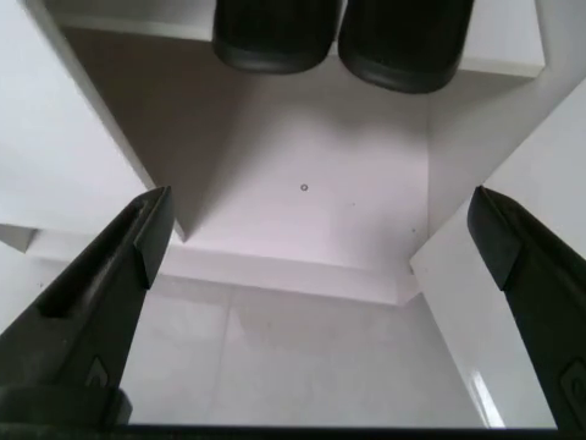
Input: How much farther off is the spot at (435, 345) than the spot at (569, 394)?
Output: 15.5 inches
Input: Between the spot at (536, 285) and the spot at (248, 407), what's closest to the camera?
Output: the spot at (536, 285)
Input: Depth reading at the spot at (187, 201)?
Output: 16.5 inches
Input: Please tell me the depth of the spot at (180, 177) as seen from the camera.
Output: 17.1 inches
